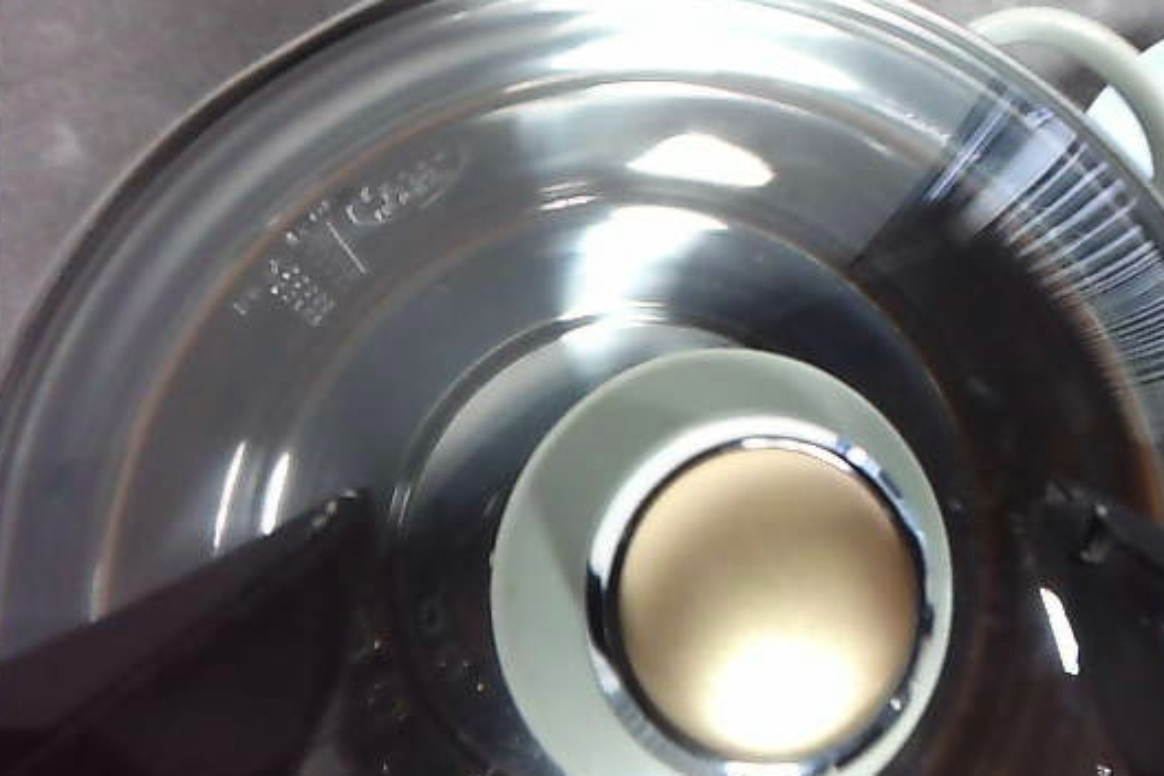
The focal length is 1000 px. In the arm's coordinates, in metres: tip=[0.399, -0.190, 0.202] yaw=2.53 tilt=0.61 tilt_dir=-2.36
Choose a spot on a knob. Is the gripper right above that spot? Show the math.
Knob: pixel (759, 591)
Spot straight below the gripper: (708, 514)
Offset right in the picture ≈ 0.003 m
Offset up in the picture ≈ -0.009 m
Picture right, in the arm's axes = (cos(yaw), sin(yaw)) = (cos(2.53), sin(2.53)) = (-0.819, 0.574)
Picture up, in the arm's axes = (-sin(yaw), cos(yaw)) = (-0.574, -0.819)
Move = offset right × picture right + offset up × picture up = 0.003 × (-0.819, 0.574) + (-0.009) × (-0.574, -0.819) = (0.003, 0.009) m
Target = tip + move = (0.399, -0.190) + (0.003, 0.009) = (0.402, -0.181) m
Distance to move = √(0.003² + 0.009²) = 0.009 m
Lined up (within 0.02 m)? 0.009 < 0.02, so yes
